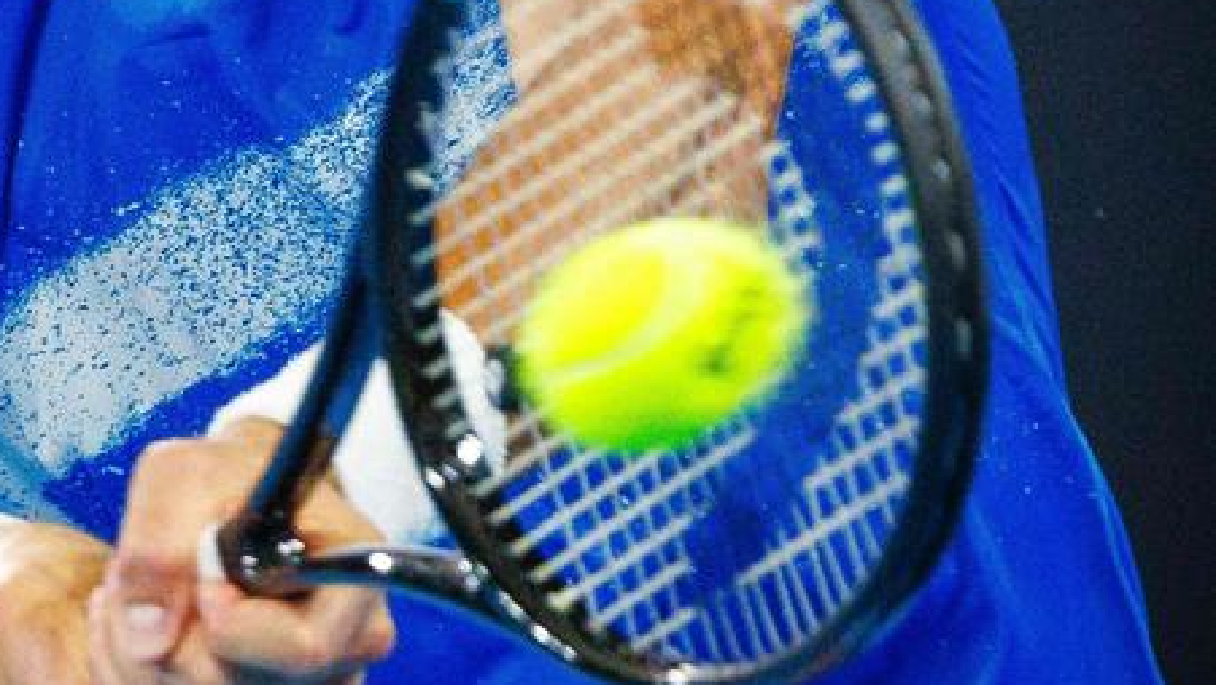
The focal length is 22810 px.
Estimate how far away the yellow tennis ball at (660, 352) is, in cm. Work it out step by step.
Opposite edges: (510, 341), (808, 341)
True size ~ 8.4 cm
Apparent size = 808 - 510 = 298 px
Depth = focal length * true size / apparent size = 22810 * 8.4 / 298 = 643.0 cm
